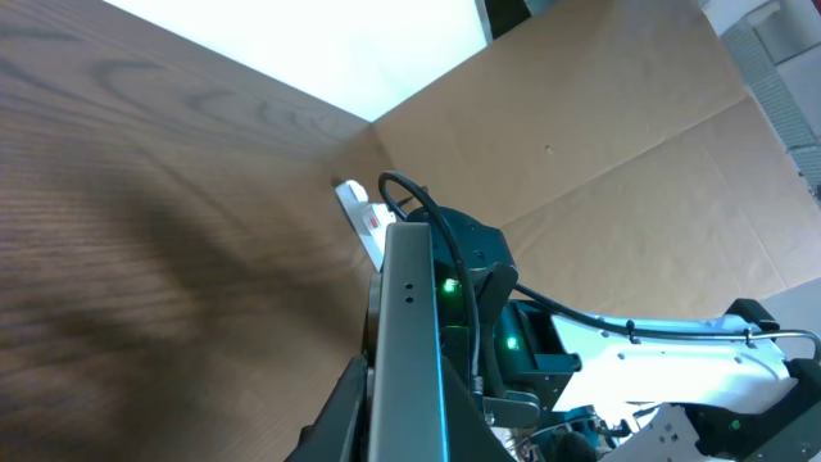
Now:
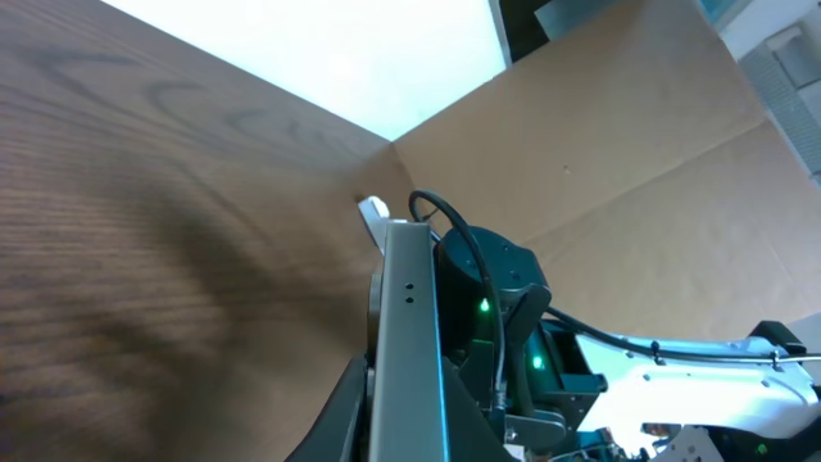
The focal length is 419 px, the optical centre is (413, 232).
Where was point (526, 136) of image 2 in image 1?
[508, 115]
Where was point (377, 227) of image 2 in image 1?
[355, 212]
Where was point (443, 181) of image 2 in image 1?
[424, 162]
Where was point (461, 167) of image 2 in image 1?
[442, 147]
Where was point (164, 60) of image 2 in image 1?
[114, 37]
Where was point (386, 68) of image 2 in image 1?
[362, 45]
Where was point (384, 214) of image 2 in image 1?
[362, 199]
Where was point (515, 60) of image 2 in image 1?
[495, 37]
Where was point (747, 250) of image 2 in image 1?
[726, 228]
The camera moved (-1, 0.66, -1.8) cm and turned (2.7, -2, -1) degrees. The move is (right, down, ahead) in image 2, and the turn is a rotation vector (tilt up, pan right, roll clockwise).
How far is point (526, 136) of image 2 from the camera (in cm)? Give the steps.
In image 1: (508, 115)
Lens distortion: small
Without the rotation = (508, 115) rotated by (-2.7, 2, 1) degrees = (524, 137)
Parallax in x = 524 - 526 = -2 px, too small to triangulate
Depth by eye ≈ 104.7 cm
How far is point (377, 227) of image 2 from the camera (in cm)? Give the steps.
In image 1: (355, 212)
Lens distortion: small
Without the rotation = (355, 212) rotated by (-2.7, 2, 1) degrees = (370, 231)
Parallax in x = 370 - 377 = -7 px, too small to triangulate
Depth by eye ≈ 71.8 cm
